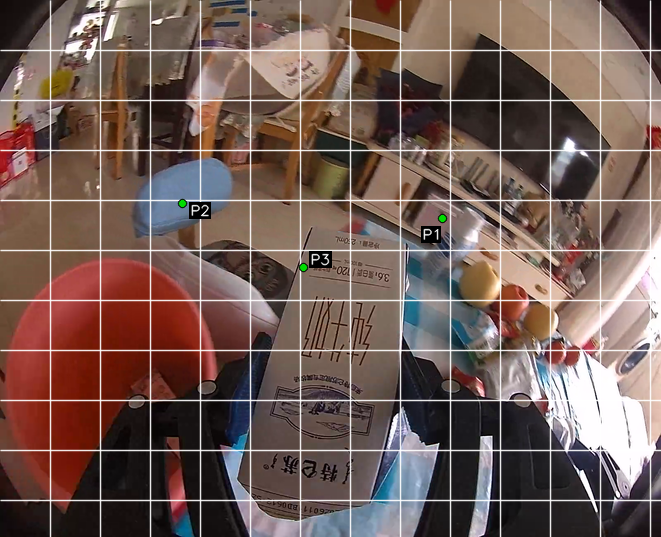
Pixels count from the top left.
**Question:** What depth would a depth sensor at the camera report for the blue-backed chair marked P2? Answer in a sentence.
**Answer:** The estimated depth of the blue-backed chair marked P2 from the camera is 41.4 cm.

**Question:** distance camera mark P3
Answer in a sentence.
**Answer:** Relative to the camera, mark P3 sits at a depth of 12.3 cm.

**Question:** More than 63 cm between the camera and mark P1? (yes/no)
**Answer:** yes

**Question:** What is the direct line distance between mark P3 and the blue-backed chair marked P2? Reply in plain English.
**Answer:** Straight-line distance, mark P3 to the blue-backed chair marked P2: 42.2 cm.

